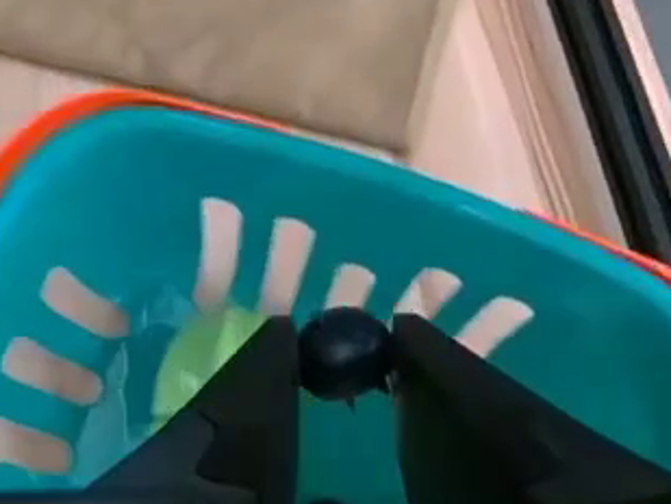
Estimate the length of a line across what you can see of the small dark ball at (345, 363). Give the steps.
Real size: about 1.3 cm
Endpoints: (345, 307), (345, 398)
Apparent size = 398 - 307 = 91 px
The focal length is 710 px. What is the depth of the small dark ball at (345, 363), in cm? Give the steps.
Distance from the camera = focal length * real size / apparent size = 710 * 1.3 / 91 = 10.1 cm
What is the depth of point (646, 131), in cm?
31.4
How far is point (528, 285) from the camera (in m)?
0.217
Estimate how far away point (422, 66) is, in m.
0.324
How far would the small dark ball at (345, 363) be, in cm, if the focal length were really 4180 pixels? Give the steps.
Distance from the camera = focal length * real size / apparent size = 4180 * 1.3 / 91 = 59.7 cm
